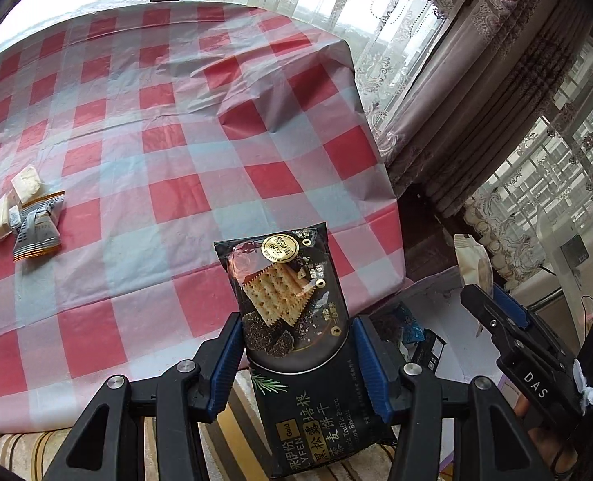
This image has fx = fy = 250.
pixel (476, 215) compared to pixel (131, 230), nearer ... Pixel (131, 230).
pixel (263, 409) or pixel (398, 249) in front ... Pixel (263, 409).
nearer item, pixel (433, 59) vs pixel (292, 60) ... Pixel (292, 60).
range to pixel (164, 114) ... 29 centimetres.
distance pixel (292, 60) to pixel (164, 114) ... 19 centimetres.
